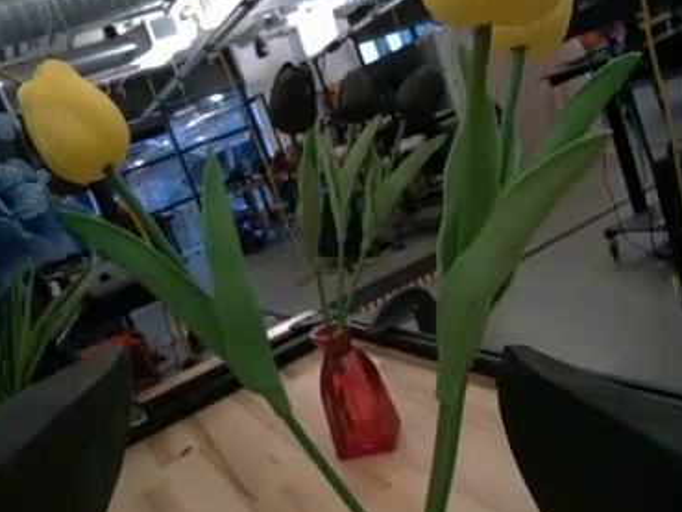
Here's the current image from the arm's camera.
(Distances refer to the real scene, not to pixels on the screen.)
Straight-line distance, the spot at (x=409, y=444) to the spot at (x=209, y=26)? 525.2cm
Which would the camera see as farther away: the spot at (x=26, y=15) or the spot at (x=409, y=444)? The spot at (x=26, y=15)
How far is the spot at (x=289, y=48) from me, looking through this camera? 539.3cm
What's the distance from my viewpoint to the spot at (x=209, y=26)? 514.0cm
